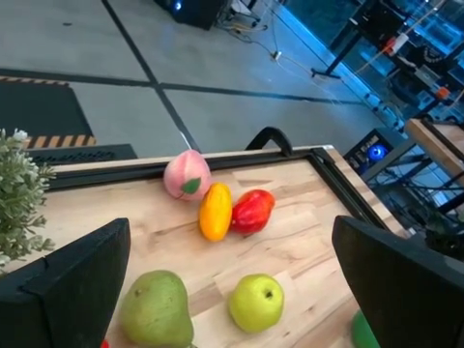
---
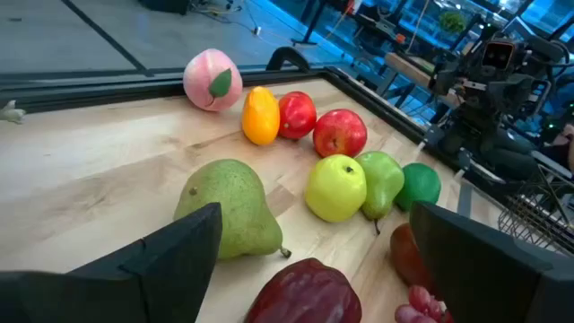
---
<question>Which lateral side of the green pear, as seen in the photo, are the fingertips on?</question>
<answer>Left.</answer>
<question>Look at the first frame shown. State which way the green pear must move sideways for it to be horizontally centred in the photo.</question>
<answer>Right.</answer>
